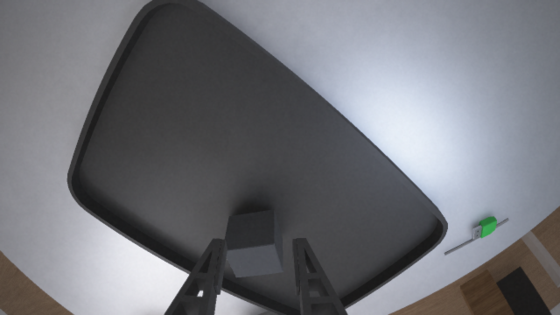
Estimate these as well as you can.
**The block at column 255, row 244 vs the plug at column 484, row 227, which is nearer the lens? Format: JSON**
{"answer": "block"}

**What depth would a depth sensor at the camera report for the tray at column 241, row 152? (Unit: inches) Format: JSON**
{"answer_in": 6.7}

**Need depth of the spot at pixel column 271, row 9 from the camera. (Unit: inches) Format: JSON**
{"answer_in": 5.3}

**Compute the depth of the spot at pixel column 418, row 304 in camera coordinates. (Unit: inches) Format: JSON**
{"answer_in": 57.5}

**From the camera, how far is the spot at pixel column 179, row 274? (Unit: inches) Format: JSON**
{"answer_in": 9.2}

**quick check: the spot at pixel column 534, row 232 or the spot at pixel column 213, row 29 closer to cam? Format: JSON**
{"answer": "spot at pixel column 213, row 29"}

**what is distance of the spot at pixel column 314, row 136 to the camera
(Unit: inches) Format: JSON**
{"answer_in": 6.5}

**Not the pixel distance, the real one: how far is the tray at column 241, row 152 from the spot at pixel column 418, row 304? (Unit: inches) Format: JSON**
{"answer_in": 72.2}

